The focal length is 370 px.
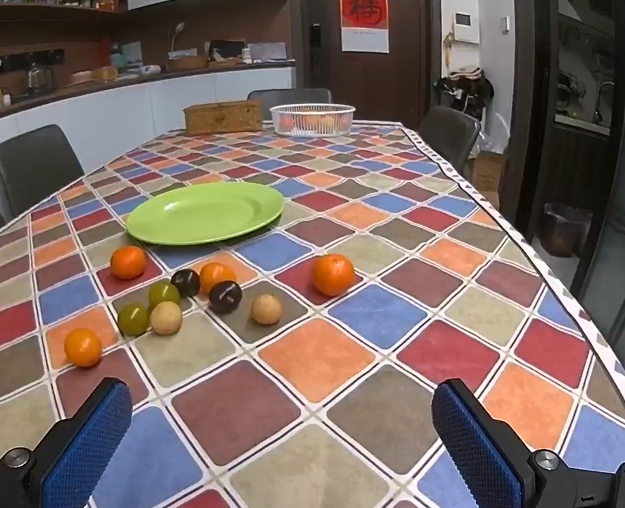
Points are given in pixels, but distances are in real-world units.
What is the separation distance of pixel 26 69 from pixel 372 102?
224.9 cm

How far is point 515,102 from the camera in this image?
5.558 feet

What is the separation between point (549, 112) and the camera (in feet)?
5.362

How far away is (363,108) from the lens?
2515 mm

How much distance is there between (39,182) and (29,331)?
1.059m

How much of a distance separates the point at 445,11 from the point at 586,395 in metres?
2.571

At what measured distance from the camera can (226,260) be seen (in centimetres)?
40.0

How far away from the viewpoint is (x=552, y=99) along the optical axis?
5.239 ft

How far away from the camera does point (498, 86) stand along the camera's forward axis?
1.870 meters

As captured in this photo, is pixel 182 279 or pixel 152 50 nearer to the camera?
pixel 182 279

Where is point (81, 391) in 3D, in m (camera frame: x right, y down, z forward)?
(-0.175, 0.104, 0.225)

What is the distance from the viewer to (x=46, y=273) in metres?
0.378

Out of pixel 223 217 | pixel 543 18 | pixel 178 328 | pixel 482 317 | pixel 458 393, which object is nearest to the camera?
pixel 458 393

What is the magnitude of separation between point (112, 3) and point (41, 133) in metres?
1.347

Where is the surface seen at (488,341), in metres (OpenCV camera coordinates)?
(0.152, 0.072, 0.282)

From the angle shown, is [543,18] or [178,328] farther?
[543,18]

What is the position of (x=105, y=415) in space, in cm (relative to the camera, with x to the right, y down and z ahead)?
(-5.6, 4.4, 8.2)

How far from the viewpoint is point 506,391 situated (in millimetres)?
234

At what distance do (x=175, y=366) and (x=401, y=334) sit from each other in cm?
18.3

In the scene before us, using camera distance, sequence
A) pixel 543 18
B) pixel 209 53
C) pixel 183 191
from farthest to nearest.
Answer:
pixel 209 53 → pixel 543 18 → pixel 183 191

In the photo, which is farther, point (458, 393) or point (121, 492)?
point (121, 492)

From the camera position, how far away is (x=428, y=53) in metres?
2.226

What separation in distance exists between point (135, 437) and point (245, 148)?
82.0cm
